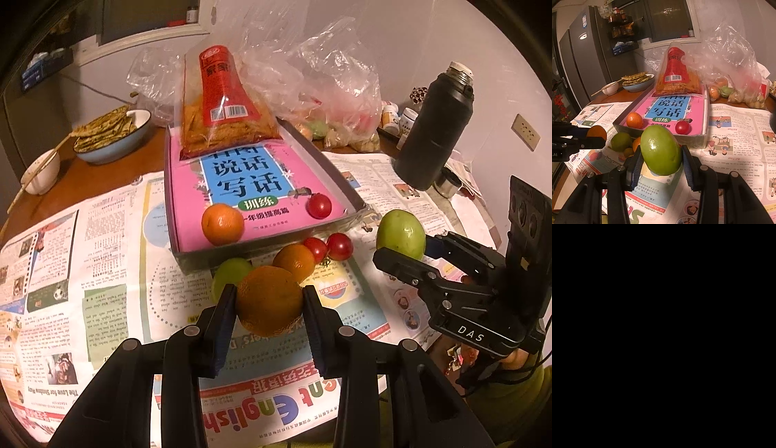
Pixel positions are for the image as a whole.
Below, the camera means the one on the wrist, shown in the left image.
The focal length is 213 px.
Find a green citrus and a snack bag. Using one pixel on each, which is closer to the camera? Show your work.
Green citrus: pixel (228, 272), depth: about 17.3 cm
Snack bag: pixel (224, 114), depth: about 28.7 cm
Depths: 17.3 < 28.7
Closer: green citrus
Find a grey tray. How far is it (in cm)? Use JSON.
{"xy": [349, 193], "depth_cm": 26.8}
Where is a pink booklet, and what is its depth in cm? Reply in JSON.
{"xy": [241, 179], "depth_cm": 28.6}
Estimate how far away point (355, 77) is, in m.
0.281
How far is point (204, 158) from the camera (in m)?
0.312
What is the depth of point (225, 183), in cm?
27.7
